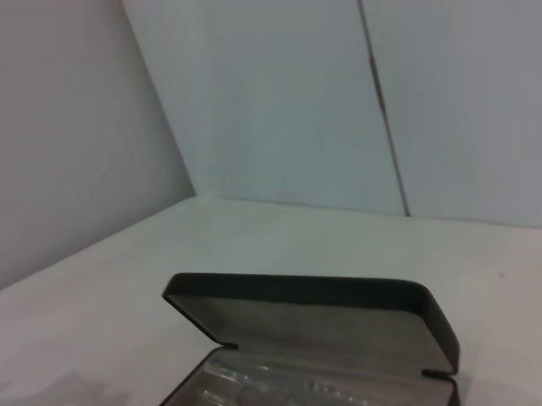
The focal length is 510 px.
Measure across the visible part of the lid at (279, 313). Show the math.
Actual span ≈ 16.2 cm
Endpoints: (170, 303), (453, 331)
Span in pixels = √((453 - 170)² + (331 - 303)²) = 284 px
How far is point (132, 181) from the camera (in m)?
0.756
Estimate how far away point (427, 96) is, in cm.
42.1
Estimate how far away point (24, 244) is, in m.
0.676
